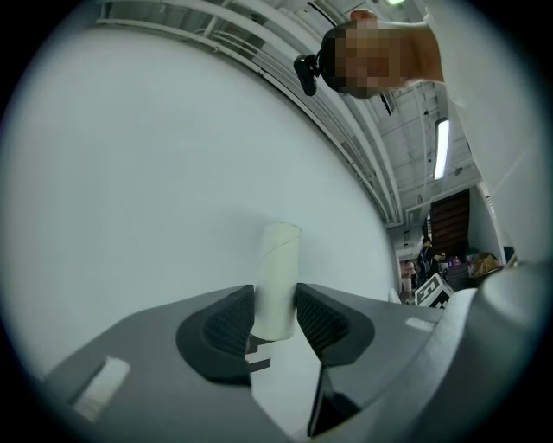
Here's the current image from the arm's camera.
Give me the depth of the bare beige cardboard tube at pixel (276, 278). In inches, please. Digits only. 4.4
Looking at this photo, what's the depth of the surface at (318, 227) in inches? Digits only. 22.5
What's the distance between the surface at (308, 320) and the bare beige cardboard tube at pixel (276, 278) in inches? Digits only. 1.8
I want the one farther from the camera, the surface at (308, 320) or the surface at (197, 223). surface at (197, 223)
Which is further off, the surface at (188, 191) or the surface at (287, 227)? surface at (188, 191)
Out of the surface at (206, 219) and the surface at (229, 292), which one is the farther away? surface at (206, 219)
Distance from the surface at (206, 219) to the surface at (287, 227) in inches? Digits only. 9.1
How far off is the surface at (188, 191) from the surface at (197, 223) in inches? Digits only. 3.1
